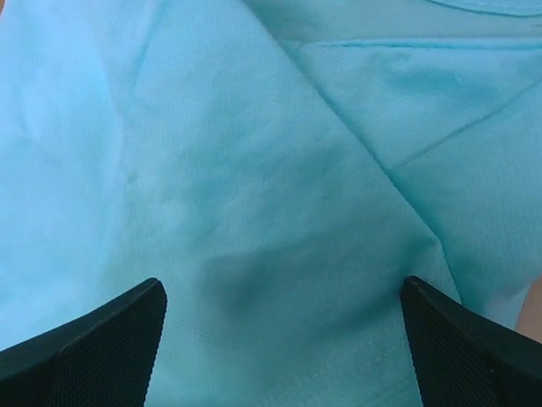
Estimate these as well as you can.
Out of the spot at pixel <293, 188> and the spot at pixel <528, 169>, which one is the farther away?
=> the spot at pixel <293, 188>
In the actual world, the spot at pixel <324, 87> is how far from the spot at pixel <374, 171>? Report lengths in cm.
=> 3.2 cm
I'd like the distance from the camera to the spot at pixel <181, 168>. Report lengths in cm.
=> 15.9 cm
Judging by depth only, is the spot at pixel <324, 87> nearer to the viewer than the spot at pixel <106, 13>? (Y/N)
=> Y
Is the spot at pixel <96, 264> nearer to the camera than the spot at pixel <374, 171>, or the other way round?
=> the spot at pixel <374, 171>
